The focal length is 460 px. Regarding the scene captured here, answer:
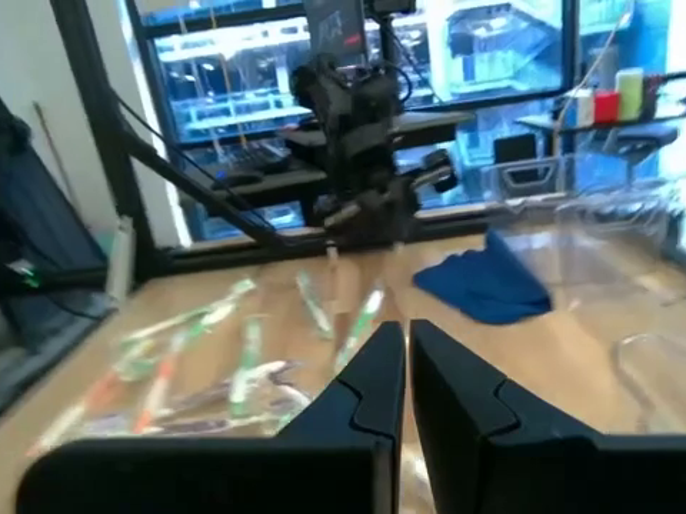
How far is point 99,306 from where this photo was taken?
0.687m

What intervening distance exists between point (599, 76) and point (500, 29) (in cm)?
91.7

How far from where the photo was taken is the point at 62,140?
3.057 m

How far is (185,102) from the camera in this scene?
11.448ft

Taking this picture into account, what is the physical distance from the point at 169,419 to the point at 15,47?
3375 millimetres

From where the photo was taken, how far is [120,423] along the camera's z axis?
0.379 meters

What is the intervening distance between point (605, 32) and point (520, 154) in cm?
122.0

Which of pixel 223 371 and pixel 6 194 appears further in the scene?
pixel 6 194

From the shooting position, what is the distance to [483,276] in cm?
57.8

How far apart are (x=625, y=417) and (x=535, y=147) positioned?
3338 mm

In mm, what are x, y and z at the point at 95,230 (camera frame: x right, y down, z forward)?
(-1709, -183, 3289)

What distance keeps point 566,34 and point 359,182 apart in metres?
3.709

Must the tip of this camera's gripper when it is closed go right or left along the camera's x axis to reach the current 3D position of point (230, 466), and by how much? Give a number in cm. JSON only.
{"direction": "left", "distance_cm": 2.5}

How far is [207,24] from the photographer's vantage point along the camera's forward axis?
3351mm

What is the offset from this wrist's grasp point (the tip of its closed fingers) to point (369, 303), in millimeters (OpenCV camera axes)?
(16, 37, 444)

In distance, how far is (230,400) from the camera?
400mm

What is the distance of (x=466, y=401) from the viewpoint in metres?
0.065

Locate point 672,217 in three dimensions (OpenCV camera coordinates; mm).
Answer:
(403, -48, 541)

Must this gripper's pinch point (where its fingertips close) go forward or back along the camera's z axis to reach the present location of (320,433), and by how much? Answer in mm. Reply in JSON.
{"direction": "back", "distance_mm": 51}

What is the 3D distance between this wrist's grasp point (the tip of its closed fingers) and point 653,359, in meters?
0.366

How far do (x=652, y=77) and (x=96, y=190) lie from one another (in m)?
3.378

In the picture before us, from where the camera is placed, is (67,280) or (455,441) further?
(67,280)

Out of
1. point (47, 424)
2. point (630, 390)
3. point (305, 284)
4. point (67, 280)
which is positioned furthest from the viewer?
point (67, 280)

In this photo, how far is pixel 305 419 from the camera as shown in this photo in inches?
2.45

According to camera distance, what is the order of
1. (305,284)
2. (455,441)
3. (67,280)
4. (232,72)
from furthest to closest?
(232,72), (67,280), (305,284), (455,441)

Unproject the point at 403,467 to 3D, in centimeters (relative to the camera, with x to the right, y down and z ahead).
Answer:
(4.1, 14.0, 30.5)

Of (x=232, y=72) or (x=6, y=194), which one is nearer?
(x=6, y=194)
